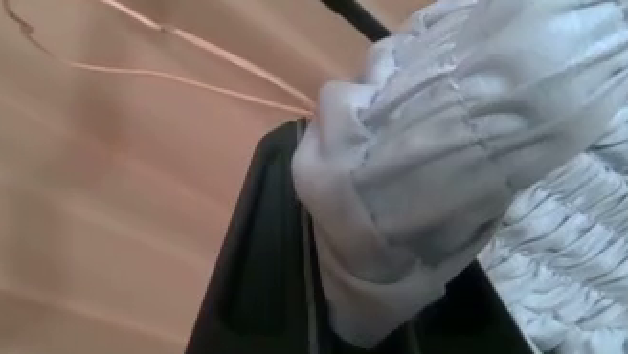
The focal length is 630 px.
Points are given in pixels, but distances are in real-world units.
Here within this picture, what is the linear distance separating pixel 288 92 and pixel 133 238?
350mm

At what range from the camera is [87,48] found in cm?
73.7

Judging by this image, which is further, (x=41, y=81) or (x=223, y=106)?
(x=223, y=106)

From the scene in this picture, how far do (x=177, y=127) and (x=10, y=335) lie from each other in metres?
0.33

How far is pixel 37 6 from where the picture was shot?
0.70 m

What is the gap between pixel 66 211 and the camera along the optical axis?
2.350 feet

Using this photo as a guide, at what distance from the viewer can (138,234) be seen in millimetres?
786

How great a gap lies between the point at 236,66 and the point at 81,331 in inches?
16.62

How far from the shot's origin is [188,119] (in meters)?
0.85

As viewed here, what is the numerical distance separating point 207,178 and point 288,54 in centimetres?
26.0

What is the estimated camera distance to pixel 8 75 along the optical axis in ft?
2.19

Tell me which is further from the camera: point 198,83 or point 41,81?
point 198,83

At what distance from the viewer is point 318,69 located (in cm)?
105.4

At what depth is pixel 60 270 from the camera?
0.73 m

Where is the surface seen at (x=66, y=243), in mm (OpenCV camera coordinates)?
(-295, 79, 728)

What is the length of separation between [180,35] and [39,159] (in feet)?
0.87

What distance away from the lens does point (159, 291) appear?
32.28 inches

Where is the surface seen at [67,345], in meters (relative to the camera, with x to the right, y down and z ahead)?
(-0.302, 0.206, 0.750)

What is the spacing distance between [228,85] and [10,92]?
316mm

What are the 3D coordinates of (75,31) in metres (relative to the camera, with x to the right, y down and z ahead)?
(-0.285, -0.174, 0.728)
